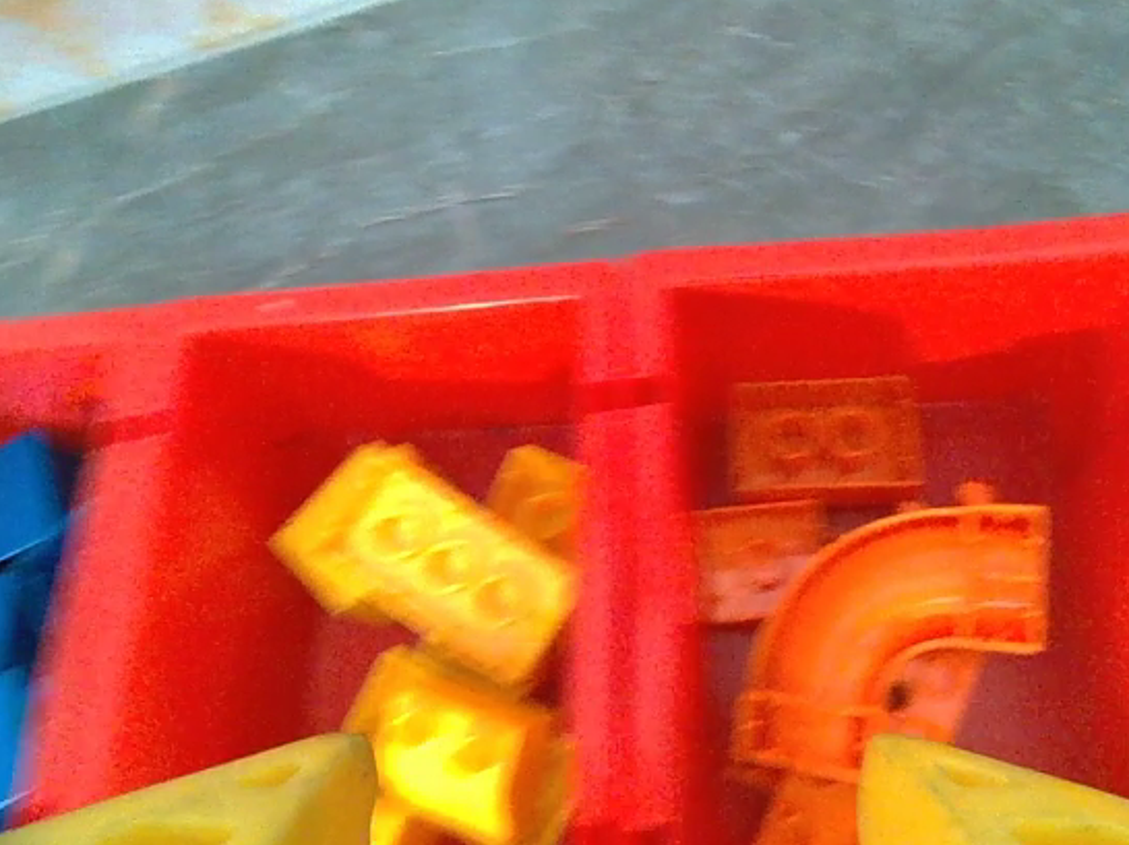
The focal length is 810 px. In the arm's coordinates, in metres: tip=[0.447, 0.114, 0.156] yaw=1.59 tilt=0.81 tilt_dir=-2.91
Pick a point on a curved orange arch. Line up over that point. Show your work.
Curved orange arch: pixel (908, 624)
Going straight down, the gripper lands at: (688, 764)
Offset right in the image ≈ 0.047 m
Offset up in the image ≈ 0.030 m
Image right, in the arm's axes = (cos(yaw), sin(yaw)) = (cos(1.59), sin(1.59)) = (-0.019, 1.000)
Image up, in the arm's axes = (-sin(yaw), cos(yaw)) = (-1.000, -0.019)
Move = offset right * image right + offset up * image up = 0.047 * (-0.019, 1.000) + 0.030 * (-1.000, -0.019) = (-0.031, 0.046) m
New position = tip + move = (0.447, 0.114) + (-0.031, 0.046) = (0.416, 0.160) m
Distance to move = sqrt((-0.031)^2 + 0.046^2) = 0.055 m
Lined up already (within 0.02 m)? 0.055 >= 0.02, so no
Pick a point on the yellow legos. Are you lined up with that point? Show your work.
Yellow legos: pixel (433, 562)
Going straight down, the gripper lands at: (688, 764)
Offset right in the image ≈ -0.071 m
Offset up in the image ≈ 0.048 m
Image right, in the arm's axes = (cos(yaw), sin(yaw)) = (cos(1.59), sin(1.59)) = (-0.019, 1.000)
Image up, in the arm's axes = (-sin(yaw), cos(yaw)) = (-1.000, -0.019)
Move = offset right * image right + offset up * image up = -0.071 * (-0.019, 1.000) + 0.048 * (-1.000, -0.019) = (-0.047, -0.072) m
New position = tip + move = (0.447, 0.114) + (-0.047, -0.072) = (0.400, 0.042) m
Distance to move = sqrt((-0.047)^2 + (-0.072)^2) = 0.086 m
Lined up (within 0.02 m)? 0.086 >= 0.02, so no
